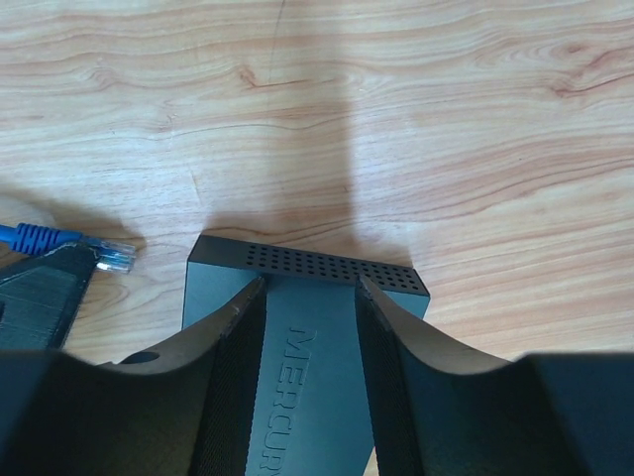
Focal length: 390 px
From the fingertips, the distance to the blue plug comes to 11.2cm.
